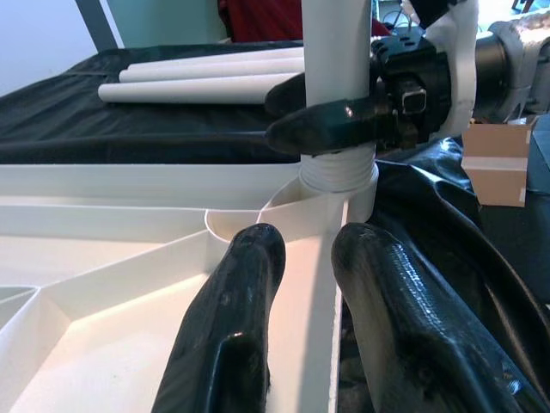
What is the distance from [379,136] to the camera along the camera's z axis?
0.663ft

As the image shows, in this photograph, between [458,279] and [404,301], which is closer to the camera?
[404,301]

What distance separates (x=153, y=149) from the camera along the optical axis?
353mm

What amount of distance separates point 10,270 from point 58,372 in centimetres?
10.7

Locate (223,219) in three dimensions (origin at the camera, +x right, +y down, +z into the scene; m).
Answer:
(-0.035, 0.007, 0.219)

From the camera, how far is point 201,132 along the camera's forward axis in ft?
1.228

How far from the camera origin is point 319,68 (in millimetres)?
193

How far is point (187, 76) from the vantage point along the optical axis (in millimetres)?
472

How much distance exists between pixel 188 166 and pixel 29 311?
138 millimetres

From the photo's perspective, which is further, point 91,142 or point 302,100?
point 91,142

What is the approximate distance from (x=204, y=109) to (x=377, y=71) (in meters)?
0.276

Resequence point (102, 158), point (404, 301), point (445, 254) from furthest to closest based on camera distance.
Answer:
1. point (102, 158)
2. point (445, 254)
3. point (404, 301)

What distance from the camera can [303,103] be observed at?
25.2cm

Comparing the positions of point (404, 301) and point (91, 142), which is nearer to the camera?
point (404, 301)

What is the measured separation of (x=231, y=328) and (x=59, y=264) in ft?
0.750

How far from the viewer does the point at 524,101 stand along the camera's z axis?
20.9cm

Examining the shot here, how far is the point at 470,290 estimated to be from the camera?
20.5cm

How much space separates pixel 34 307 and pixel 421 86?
0.782 ft

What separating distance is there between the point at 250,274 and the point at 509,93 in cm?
21.1

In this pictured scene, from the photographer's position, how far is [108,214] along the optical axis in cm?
23.7

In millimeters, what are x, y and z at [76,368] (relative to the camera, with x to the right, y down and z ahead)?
(-103, 81, 175)

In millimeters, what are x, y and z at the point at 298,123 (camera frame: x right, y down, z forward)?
(10, -48, 199)

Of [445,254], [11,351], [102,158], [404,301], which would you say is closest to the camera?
[404,301]
